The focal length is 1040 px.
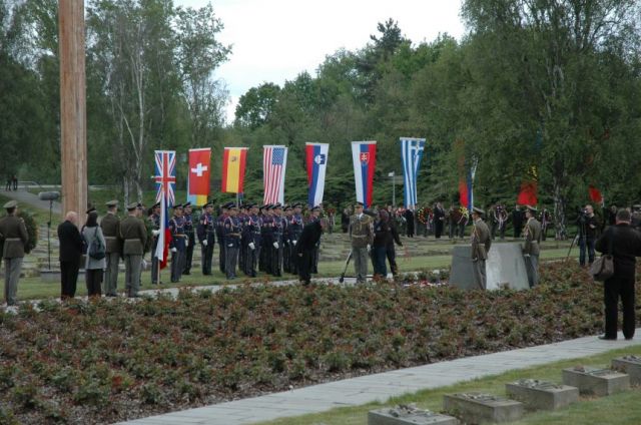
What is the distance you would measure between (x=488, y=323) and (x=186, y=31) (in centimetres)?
5275

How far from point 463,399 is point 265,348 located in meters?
4.96

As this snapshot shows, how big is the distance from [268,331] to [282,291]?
4460mm

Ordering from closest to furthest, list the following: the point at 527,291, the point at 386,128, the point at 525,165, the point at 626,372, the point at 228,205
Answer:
1. the point at 626,372
2. the point at 527,291
3. the point at 228,205
4. the point at 525,165
5. the point at 386,128

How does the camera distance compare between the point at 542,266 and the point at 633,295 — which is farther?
the point at 542,266

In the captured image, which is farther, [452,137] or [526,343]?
[452,137]

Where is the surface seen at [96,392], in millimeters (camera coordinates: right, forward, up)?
(-2129, 9914, -1710)

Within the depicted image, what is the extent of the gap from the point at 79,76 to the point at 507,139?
29158mm

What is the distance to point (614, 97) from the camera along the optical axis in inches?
1806

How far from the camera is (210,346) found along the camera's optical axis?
13.2 m

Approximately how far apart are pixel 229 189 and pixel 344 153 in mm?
46006

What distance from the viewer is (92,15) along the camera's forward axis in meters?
60.1

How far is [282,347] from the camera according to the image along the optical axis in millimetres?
13062

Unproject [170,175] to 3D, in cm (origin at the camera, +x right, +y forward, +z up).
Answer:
(-357, 2486, 87)

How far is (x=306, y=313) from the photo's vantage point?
16516 mm

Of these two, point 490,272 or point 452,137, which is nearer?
point 490,272

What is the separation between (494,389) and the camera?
10.0 metres

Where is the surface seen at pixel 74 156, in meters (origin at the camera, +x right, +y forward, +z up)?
(-4.65, 19.72, 1.05)

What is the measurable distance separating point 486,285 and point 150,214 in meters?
9.64

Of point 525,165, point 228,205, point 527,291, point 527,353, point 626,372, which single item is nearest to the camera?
point 626,372

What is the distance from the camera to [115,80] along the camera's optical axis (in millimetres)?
61469

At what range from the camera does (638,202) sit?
5066cm

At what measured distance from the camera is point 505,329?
1548 centimetres
